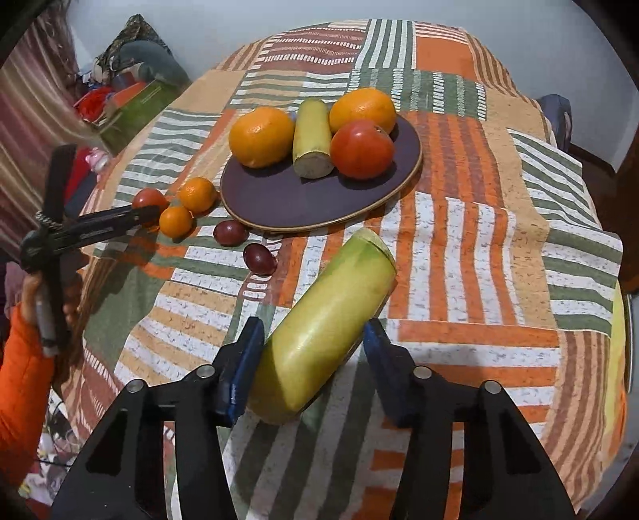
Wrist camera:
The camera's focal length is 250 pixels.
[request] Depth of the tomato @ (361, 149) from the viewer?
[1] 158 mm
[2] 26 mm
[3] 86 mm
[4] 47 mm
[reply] 1
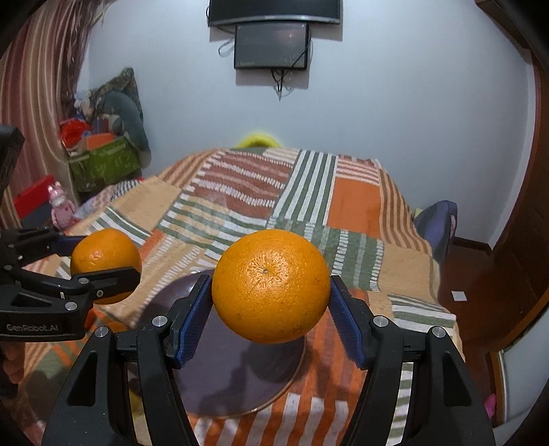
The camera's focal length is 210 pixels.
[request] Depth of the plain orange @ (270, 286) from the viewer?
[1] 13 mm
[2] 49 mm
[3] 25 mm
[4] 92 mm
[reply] 4
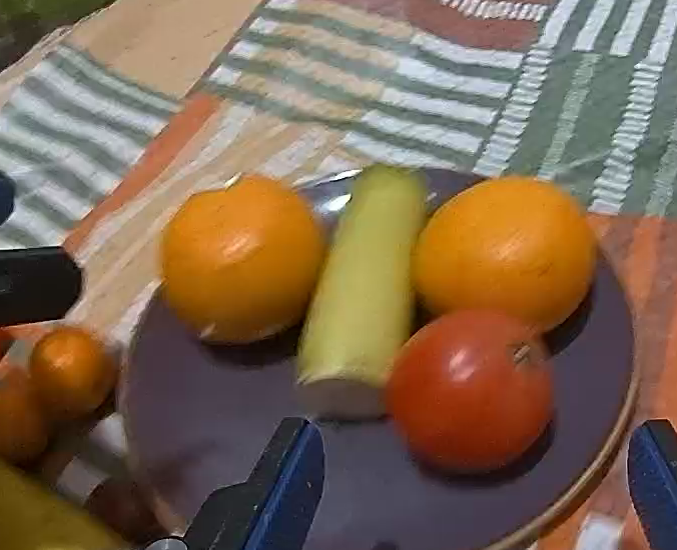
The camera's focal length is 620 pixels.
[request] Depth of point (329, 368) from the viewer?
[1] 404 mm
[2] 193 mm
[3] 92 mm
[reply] 2
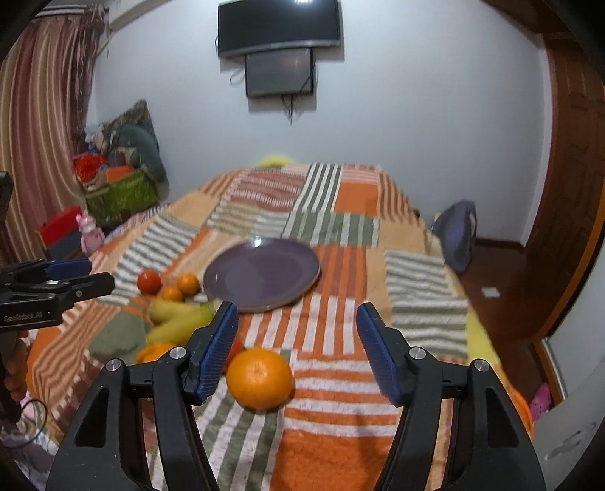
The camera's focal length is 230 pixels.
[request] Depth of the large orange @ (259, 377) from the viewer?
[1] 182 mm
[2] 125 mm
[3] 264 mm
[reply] 1
